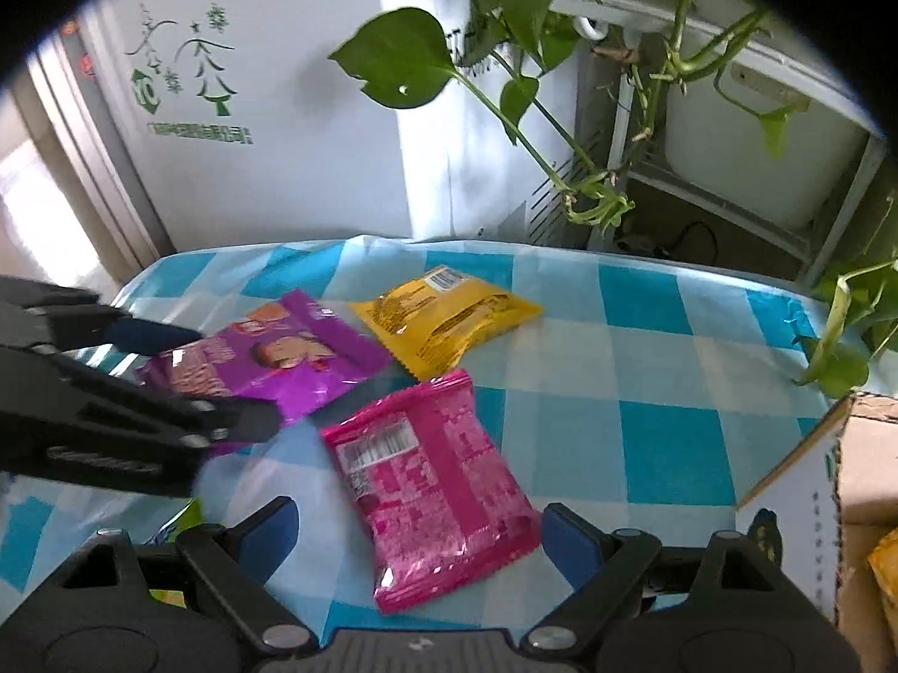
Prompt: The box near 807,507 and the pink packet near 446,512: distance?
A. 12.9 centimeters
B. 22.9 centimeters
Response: A.

